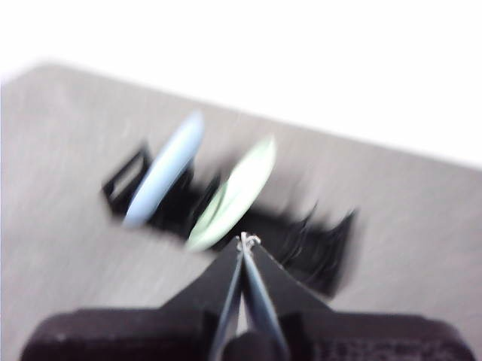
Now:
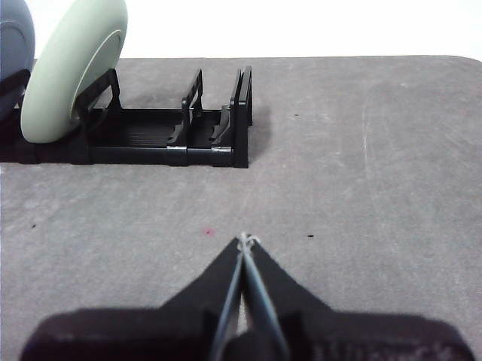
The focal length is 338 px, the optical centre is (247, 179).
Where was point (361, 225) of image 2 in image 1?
out of view
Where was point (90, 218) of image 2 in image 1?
hidden
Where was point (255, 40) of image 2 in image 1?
[375, 122]
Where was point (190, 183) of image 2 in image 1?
hidden
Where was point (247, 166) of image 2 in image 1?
[333, 296]
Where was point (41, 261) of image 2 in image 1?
hidden
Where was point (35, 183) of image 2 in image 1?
[190, 265]
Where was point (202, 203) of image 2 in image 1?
hidden
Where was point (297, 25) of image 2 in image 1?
[420, 121]
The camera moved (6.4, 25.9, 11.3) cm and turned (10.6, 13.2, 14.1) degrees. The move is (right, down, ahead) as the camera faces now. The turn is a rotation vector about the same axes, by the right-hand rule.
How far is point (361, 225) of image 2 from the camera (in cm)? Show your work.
In image 1: out of view, so can't triangulate
Depth by eye ≈ 29.9 cm
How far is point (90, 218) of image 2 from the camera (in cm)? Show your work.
In image 1: hidden, so can't triangulate
Depth by eye ≈ 31.4 cm
